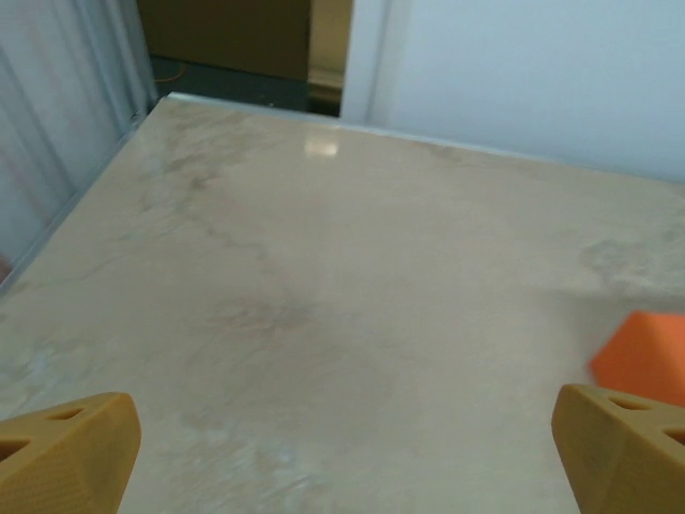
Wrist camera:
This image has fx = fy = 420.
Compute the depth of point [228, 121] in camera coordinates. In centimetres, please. 46.2 cm
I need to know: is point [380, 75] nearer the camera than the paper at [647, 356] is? Nope
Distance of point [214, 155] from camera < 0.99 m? Yep
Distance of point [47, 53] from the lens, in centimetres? 35.3 cm
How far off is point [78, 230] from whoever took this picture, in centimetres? 34.2 cm
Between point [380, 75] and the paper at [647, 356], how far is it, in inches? 15.7 in
